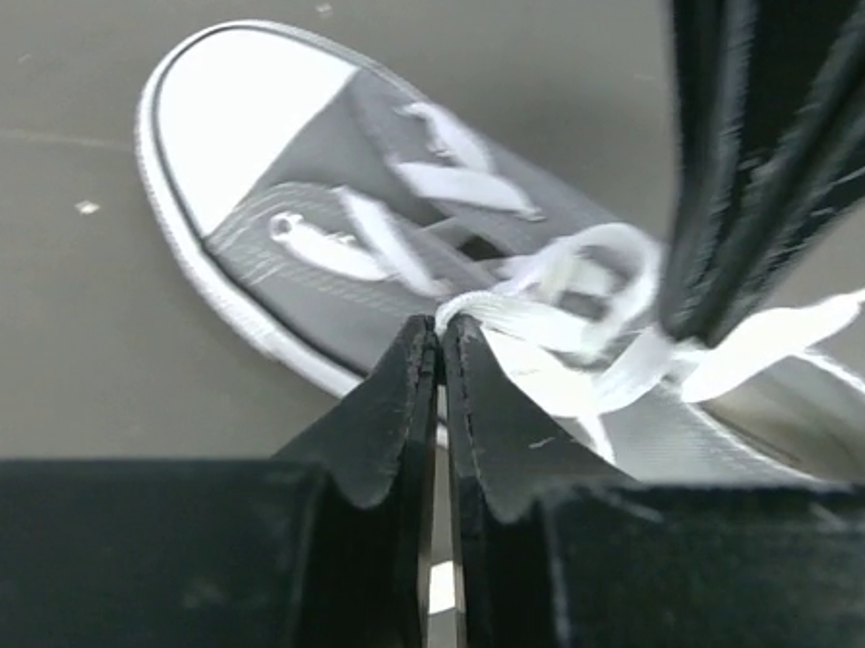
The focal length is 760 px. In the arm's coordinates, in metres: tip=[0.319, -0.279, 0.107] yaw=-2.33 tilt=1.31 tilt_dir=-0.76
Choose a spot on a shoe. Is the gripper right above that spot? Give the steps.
Shoe: pixel (329, 206)
Going straight down, the gripper lands at: (441, 427)
Gap right in the picture ≈ -0.031 m
Gap up in the picture ≈ 0.050 m
Picture right, in the arm's axes = (cos(yaw), sin(yaw)) = (cos(-2.33), sin(-2.33)) = (-0.688, -0.725)
Picture up, in the arm's axes = (-sin(yaw), cos(yaw)) = (0.725, -0.688)
Move = gap right × picture right + gap up × picture up = -0.031 × (-0.688, -0.725) + 0.050 × (0.725, -0.688) = (0.058, -0.012) m
Target = tip + move = (0.319, -0.279) + (0.058, -0.012) = (0.377, -0.291) m
Distance to move = √(0.058² + (-0.012)²) = 0.059 m
Lined up (within 0.02 m)? 0.059 ≥ 0.02, so no
